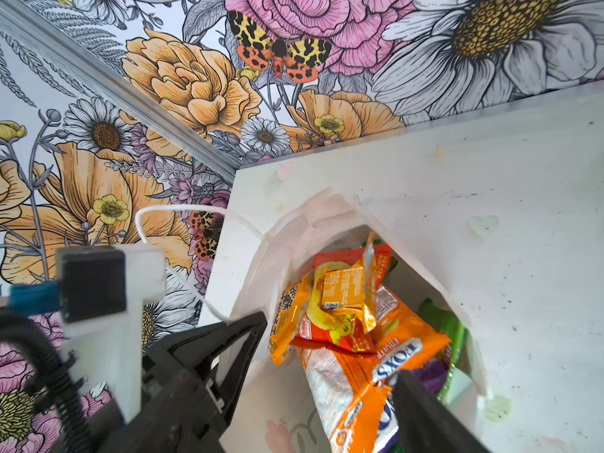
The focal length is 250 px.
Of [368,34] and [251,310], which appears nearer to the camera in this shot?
[251,310]

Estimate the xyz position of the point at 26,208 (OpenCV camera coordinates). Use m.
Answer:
(-0.476, -0.030, 0.422)

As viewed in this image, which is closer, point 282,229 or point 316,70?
point 282,229

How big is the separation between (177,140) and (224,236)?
10.10 inches

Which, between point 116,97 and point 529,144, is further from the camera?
point 116,97

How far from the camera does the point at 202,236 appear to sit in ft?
2.326

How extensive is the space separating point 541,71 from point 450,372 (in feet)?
1.393

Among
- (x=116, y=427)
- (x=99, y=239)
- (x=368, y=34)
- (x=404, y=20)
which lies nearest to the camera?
(x=116, y=427)

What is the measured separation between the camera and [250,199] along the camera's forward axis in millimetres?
673

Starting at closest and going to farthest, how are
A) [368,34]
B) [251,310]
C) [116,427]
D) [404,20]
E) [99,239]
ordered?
[116,427] → [251,310] → [404,20] → [368,34] → [99,239]

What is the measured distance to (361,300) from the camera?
0.189 meters

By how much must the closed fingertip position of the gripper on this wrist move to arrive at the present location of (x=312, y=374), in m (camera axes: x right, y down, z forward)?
(0.014, 0.073, 0.138)

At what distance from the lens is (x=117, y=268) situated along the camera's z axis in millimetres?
122

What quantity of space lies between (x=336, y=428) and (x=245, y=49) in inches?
19.30

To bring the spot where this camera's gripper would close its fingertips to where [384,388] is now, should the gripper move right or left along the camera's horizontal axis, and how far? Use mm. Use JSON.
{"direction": "right", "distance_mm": 64}

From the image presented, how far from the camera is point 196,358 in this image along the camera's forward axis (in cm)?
16.0

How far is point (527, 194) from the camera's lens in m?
0.359

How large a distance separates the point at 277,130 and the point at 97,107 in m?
0.369

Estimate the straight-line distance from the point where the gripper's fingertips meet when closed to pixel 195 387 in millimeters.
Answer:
35

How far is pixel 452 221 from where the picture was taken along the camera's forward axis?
39.7cm

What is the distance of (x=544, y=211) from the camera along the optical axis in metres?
0.342

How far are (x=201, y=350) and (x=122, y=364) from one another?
4.7cm

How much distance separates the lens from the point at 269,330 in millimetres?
232

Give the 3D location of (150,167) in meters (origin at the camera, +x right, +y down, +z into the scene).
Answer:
(-0.361, -0.131, 0.597)

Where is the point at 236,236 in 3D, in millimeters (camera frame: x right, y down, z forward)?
(-172, 27, 657)

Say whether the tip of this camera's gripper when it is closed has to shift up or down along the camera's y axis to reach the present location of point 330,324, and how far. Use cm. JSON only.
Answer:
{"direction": "down", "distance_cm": 2.2}

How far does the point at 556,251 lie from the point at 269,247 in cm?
35.7
